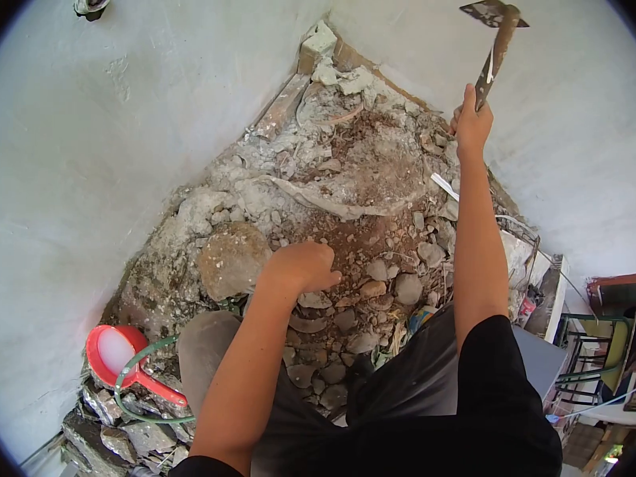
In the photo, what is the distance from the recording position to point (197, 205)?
1.861 feet

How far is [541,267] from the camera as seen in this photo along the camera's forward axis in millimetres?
693

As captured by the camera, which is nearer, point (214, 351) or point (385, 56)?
point (214, 351)

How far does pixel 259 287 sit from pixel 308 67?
0.681 meters

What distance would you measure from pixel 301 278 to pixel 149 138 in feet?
1.161

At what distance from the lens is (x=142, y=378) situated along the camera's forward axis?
0.350 metres

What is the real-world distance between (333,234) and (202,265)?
344 millimetres

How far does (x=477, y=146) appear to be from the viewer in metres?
0.296

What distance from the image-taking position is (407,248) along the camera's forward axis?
66.2 cm

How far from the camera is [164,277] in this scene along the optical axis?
0.535 metres

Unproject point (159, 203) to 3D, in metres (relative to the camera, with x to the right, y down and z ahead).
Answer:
(-0.375, -0.083, 0.485)

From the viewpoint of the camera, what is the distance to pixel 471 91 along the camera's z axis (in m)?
0.291

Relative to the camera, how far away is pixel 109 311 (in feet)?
1.463

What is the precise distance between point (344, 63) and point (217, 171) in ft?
1.788

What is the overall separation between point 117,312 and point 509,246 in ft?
4.085

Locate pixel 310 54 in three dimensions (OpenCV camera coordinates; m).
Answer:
(-0.022, -0.525, 0.553)

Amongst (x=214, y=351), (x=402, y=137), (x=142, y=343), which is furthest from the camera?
(x=402, y=137)

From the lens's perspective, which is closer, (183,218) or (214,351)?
(214,351)

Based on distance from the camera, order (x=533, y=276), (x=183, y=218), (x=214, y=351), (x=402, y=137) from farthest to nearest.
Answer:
(x=533, y=276) → (x=402, y=137) → (x=183, y=218) → (x=214, y=351)

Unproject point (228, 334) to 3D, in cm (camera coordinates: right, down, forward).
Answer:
(-11.5, 12.2, 28.0)

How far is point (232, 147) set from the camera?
0.654 meters

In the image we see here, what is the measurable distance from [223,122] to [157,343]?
53.2cm
